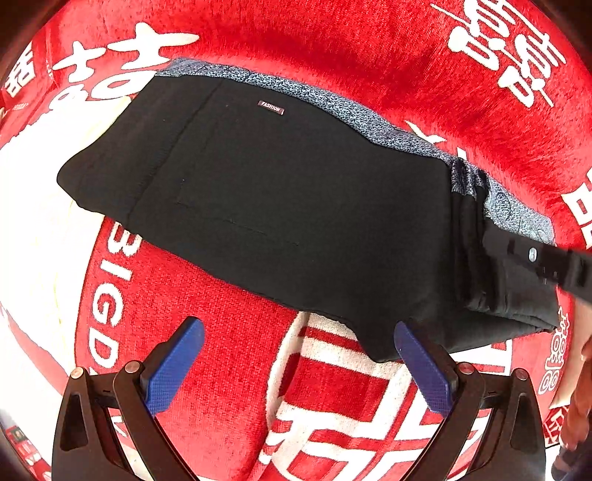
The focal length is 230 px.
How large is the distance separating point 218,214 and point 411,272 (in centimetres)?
14.0

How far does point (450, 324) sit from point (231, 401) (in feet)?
0.565

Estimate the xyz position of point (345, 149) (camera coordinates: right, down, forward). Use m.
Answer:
(0.039, -0.084, 0.171)

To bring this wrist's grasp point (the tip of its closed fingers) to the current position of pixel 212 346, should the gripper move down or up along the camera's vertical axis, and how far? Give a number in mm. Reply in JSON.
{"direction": "down", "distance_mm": 27}

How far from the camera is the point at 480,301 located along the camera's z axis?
128mm

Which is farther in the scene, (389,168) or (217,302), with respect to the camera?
(389,168)

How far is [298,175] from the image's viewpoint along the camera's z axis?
15.4cm

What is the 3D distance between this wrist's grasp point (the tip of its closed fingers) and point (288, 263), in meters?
0.030

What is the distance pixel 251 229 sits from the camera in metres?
0.138

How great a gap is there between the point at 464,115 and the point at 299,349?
0.318 metres

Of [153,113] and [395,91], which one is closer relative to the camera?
[153,113]

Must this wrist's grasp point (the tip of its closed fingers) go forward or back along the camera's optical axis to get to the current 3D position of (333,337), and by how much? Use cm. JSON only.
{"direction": "forward", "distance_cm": 2.9}

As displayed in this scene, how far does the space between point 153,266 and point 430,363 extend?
0.164 m

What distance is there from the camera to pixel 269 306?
15.2 centimetres

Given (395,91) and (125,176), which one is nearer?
(125,176)

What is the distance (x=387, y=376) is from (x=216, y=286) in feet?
0.465

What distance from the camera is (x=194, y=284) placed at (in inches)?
5.47

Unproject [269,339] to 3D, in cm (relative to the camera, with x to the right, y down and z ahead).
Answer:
(-2.0, 6.0, 15.0)

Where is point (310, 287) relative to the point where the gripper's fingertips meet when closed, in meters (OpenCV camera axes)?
(0.008, -0.013, 0.009)

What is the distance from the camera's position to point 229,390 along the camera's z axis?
134mm

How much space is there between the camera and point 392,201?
170mm

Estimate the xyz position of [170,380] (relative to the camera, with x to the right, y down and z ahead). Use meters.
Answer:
(-0.049, 0.049, 0.068)

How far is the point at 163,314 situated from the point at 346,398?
146mm

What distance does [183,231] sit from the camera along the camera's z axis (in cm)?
12.6

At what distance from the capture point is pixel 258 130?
147 mm
